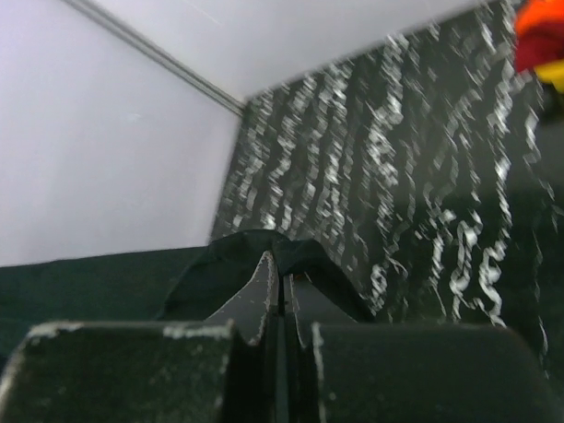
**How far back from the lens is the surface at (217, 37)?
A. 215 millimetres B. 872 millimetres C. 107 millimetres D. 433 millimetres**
B. 872 millimetres

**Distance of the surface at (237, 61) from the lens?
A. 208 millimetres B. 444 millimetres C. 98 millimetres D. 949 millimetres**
D. 949 millimetres

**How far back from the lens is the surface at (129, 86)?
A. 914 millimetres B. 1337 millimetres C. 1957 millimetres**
A. 914 millimetres

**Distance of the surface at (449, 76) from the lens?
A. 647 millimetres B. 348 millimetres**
A. 647 millimetres

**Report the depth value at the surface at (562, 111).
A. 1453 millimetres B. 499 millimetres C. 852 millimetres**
B. 499 millimetres

